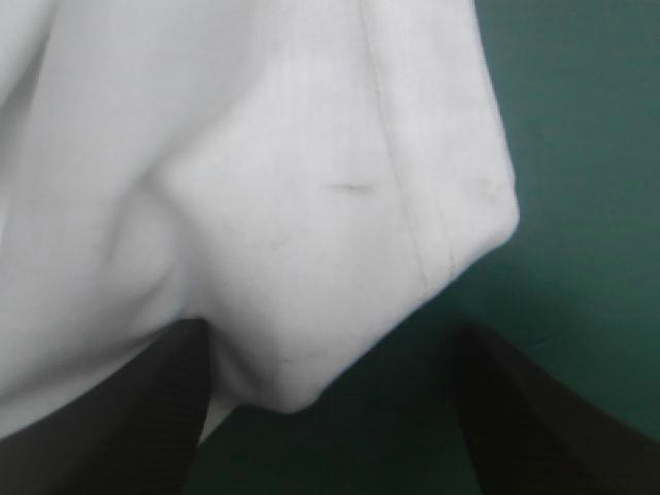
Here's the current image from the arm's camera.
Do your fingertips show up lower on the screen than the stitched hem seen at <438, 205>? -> yes
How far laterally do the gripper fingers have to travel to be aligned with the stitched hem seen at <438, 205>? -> right: 23 mm
